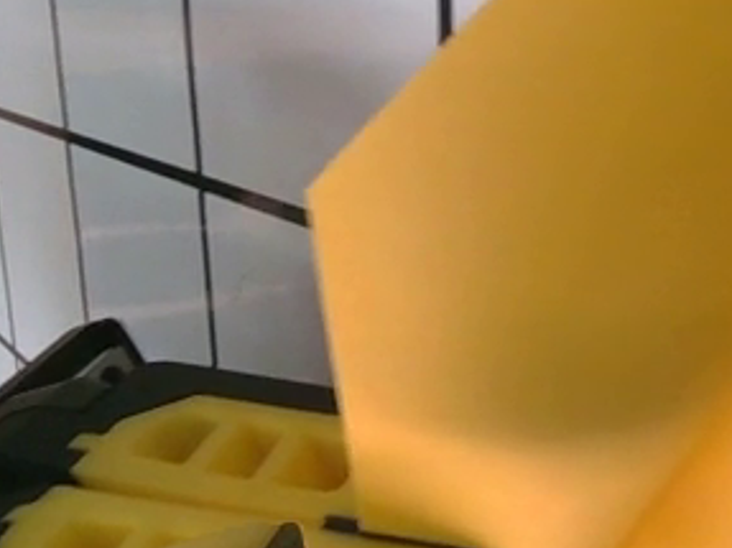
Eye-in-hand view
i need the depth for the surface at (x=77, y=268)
35 cm.
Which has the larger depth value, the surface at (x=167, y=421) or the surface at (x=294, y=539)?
The surface at (x=167, y=421).
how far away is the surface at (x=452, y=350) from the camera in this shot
11 cm.
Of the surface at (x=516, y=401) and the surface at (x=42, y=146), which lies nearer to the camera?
The surface at (x=516, y=401).
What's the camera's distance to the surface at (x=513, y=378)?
11 cm.
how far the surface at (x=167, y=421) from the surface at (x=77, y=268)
20 cm.
